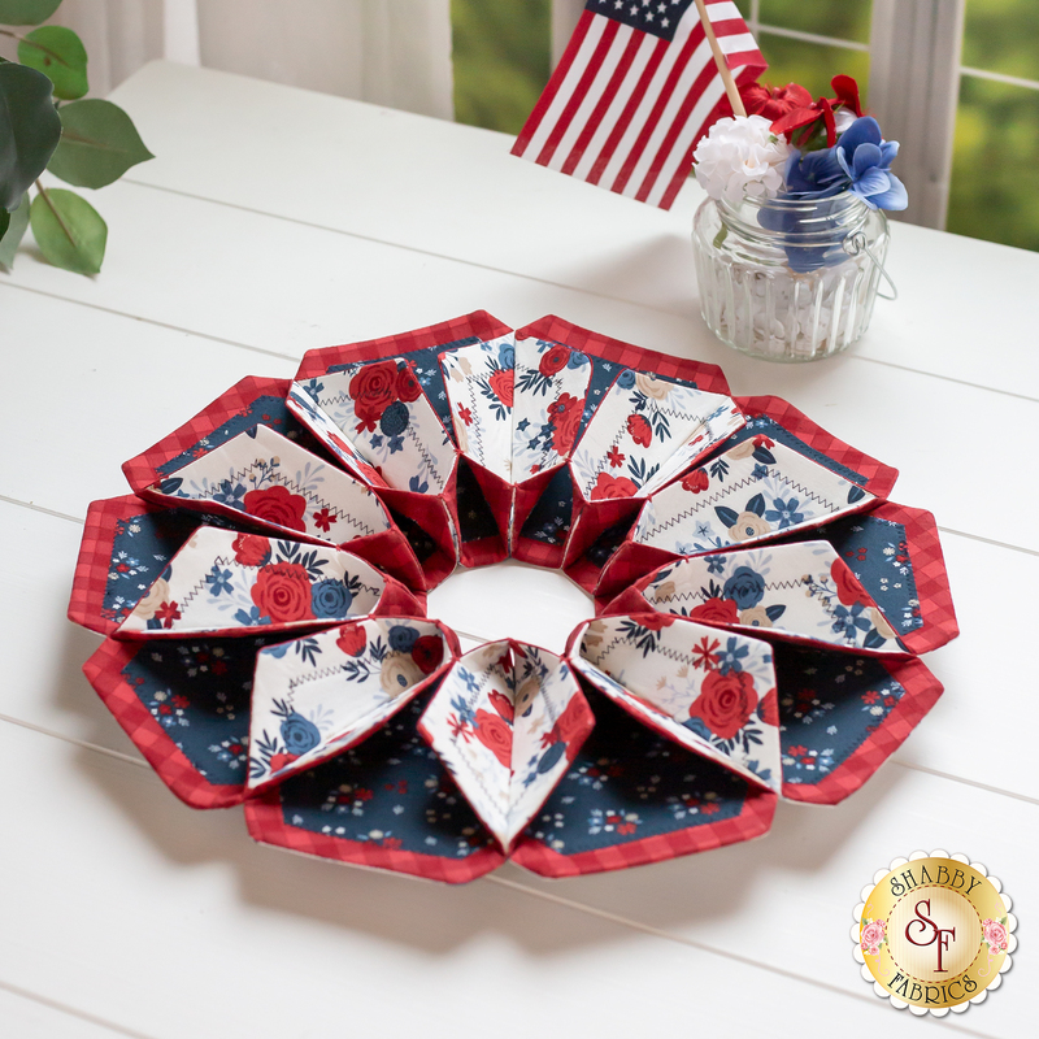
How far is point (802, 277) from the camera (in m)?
0.938
